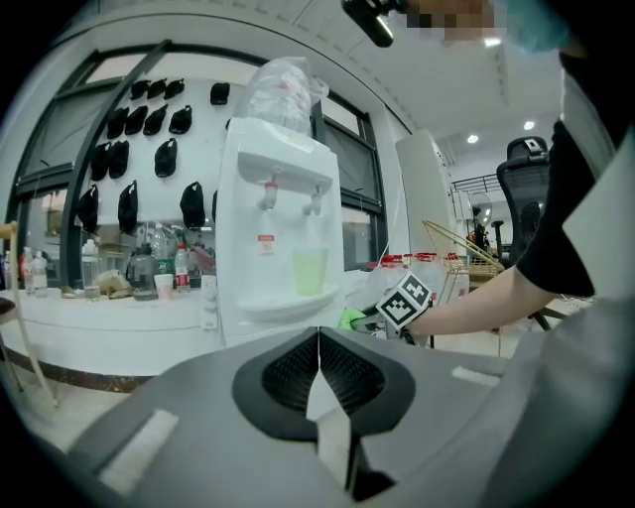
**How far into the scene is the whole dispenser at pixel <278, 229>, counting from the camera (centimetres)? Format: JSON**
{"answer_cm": 31.7}

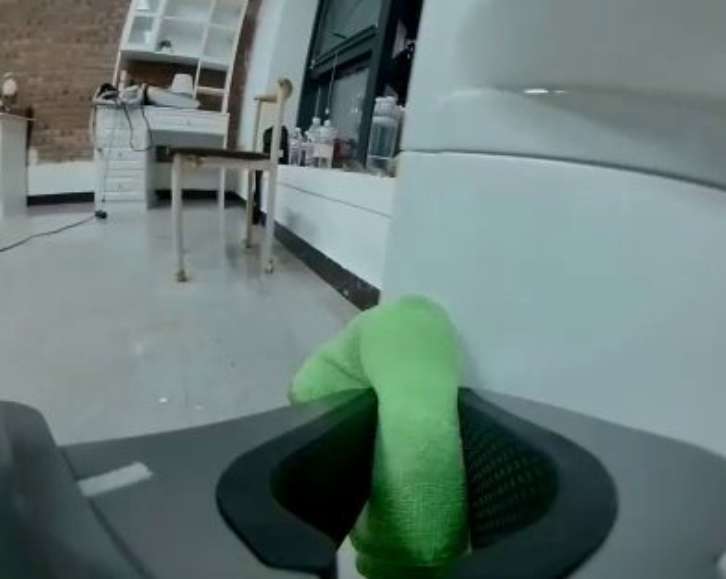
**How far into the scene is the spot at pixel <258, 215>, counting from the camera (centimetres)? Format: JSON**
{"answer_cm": 177.6}

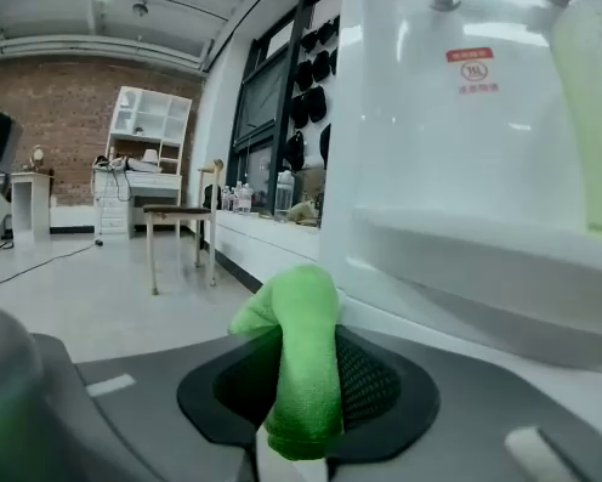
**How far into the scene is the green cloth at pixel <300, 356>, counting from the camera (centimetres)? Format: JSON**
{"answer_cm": 8.4}

